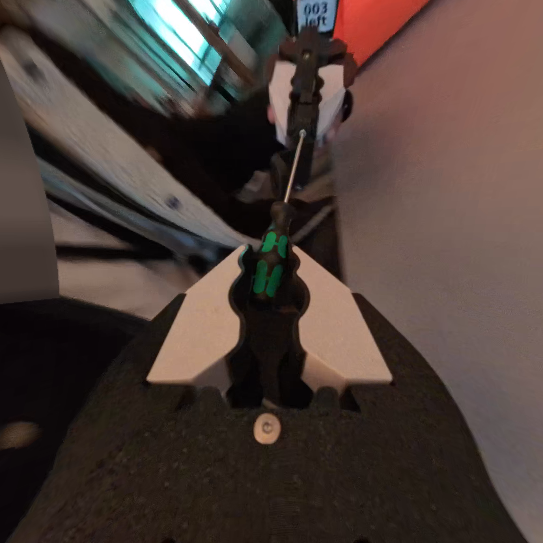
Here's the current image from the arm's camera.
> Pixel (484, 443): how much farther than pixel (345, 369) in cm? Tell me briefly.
The gap is 7.8 centimeters.
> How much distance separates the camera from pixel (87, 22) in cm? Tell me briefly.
Estimated at 369.5 centimeters.
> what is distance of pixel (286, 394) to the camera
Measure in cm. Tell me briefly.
27.9 centimeters from the camera.
